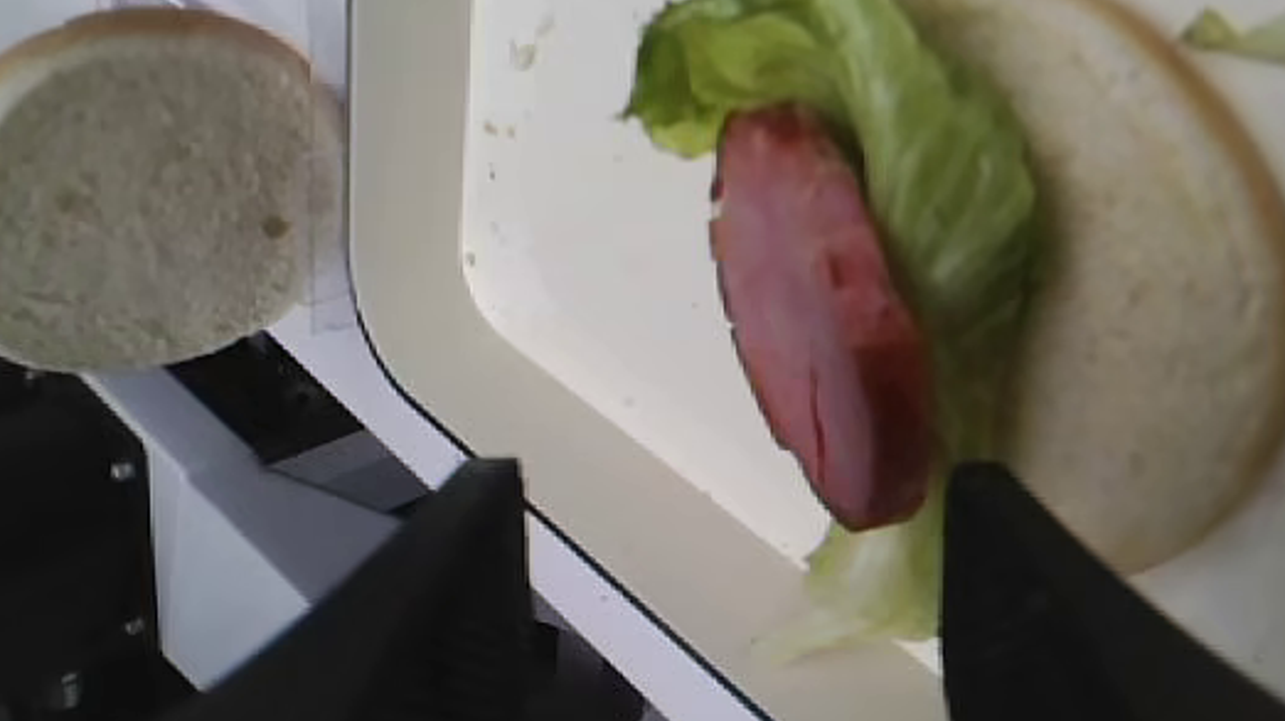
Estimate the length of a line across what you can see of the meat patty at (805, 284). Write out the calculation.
Actual span ≈ 5.9 cm
Edge pixels: (736, 119), (903, 519)
Span in the image = √((903 − 736)² + (519 − 119)²) = 433 px
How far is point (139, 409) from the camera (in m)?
0.413
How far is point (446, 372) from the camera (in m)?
0.275
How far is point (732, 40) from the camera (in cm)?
16.0
